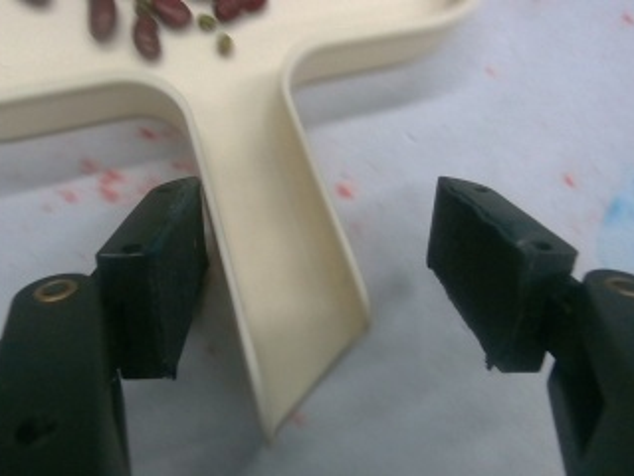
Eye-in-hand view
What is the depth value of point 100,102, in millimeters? Maybe 107 millimeters.
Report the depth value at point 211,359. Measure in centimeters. About 9.8 centimeters.
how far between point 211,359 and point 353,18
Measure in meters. Looks like 0.109 meters.
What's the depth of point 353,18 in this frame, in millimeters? I'd say 134 millimeters.
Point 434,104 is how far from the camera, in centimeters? Somewhere near 13.0 centimeters.
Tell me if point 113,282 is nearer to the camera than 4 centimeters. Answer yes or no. No.
